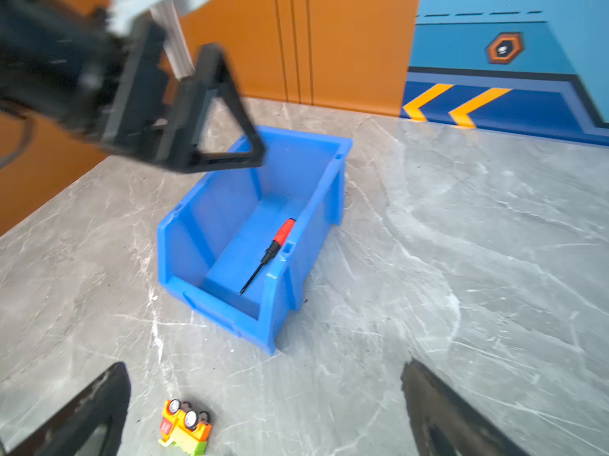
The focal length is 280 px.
The distance from the camera to the spot at (246, 343) is 12.4 inches.
Looking through the camera, the spot at (505, 296) is about 13.2 inches away.
The spot at (91, 450) sits 2.9 inches from the camera.
The distance between the camera and the spot at (241, 378) comes out to 11.5 inches.
distance from the spot at (339, 414) to the spot at (91, 450) is roughly 9.5 inches
The spot at (339, 414) lies at roughly 10.7 inches from the camera.
